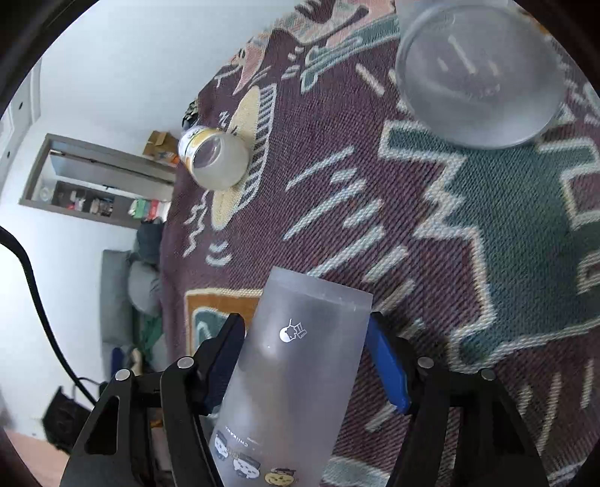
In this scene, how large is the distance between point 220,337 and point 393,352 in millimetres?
71

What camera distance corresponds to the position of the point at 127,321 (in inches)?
59.28

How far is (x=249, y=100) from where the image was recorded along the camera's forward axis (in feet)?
0.894

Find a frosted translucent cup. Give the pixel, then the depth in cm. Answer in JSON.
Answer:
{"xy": [296, 360], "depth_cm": 9.1}

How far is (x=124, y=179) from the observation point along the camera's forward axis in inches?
84.76

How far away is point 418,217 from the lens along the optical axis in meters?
0.115

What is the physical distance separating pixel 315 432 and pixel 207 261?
0.748 ft

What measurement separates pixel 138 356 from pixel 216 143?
1.969 meters

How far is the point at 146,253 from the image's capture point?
51.23 inches

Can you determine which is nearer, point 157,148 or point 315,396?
point 315,396

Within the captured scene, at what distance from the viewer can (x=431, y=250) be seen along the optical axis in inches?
4.26

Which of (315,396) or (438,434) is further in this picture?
(315,396)

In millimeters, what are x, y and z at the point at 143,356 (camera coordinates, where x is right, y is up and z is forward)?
(-1314, -807, 1433)

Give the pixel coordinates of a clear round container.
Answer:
(480,75)

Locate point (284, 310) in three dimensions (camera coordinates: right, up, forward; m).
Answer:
(-0.009, -0.024, 0.102)

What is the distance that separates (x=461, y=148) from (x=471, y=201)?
34 millimetres

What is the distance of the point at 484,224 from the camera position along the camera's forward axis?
90 millimetres

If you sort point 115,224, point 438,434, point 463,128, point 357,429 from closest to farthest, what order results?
point 438,434
point 463,128
point 357,429
point 115,224

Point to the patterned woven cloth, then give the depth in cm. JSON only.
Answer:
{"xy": [375, 225], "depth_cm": 13.1}

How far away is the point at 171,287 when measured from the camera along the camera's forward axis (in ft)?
0.961
